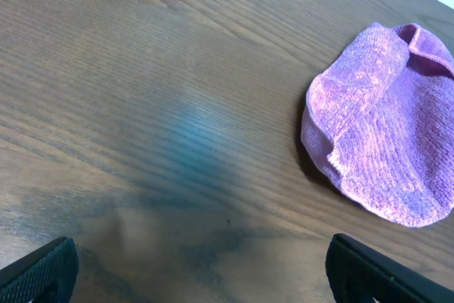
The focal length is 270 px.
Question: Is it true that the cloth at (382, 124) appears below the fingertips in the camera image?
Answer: no

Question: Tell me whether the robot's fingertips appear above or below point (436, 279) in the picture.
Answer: above

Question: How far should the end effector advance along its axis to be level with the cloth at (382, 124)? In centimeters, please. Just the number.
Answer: 19.3

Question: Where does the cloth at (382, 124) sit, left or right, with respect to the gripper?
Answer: right

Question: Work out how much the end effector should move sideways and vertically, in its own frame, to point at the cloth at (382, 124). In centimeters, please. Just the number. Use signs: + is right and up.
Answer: (19.2, -2.6)

